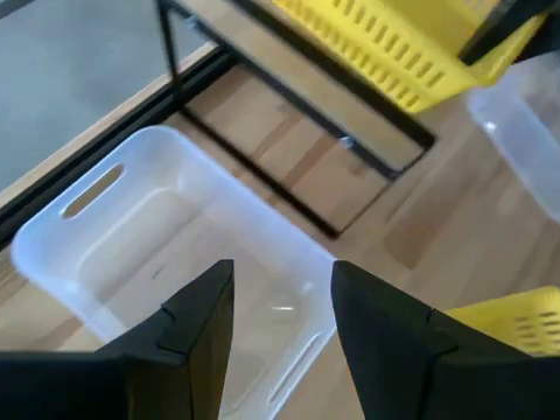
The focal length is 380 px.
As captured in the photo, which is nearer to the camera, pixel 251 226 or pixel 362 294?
pixel 362 294

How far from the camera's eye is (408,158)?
0.207 metres

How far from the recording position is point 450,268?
1.197 ft

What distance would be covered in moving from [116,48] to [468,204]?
1.543m

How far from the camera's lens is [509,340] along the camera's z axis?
346 millimetres

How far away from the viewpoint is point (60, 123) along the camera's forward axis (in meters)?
1.325

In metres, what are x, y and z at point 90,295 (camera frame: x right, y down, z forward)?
(-0.157, 0.071, 0.301)

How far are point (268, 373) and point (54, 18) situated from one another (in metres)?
1.783

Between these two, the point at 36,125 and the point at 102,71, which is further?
the point at 102,71

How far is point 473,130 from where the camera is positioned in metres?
0.438

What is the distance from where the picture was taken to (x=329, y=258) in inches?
10.27

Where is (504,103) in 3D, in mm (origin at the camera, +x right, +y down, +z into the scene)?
(231, -110, 403)

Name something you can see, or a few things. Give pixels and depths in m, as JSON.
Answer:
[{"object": "shelf", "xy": [314, 85], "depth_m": 0.228}]

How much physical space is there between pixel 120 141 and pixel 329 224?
0.692 feet

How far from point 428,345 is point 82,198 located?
273 mm

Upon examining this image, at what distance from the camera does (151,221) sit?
1.097ft

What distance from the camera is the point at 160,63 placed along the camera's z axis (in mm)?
1505

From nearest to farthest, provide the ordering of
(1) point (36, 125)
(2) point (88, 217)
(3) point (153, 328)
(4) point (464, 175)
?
(3) point (153, 328) → (2) point (88, 217) → (4) point (464, 175) → (1) point (36, 125)
